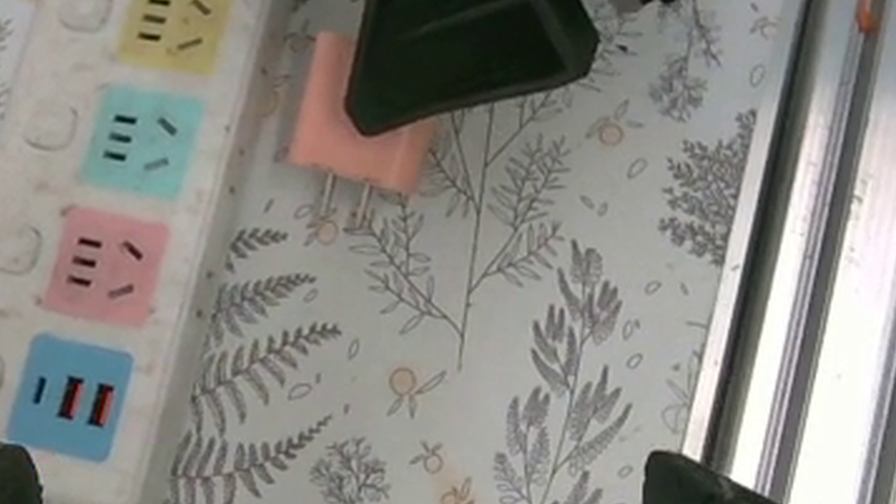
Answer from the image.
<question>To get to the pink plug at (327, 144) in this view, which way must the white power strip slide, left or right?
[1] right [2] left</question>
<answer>1</answer>
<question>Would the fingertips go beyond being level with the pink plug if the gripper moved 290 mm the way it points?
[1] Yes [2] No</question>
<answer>1</answer>
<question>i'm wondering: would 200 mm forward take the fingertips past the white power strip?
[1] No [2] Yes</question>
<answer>2</answer>
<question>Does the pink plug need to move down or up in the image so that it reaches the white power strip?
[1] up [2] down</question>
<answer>2</answer>
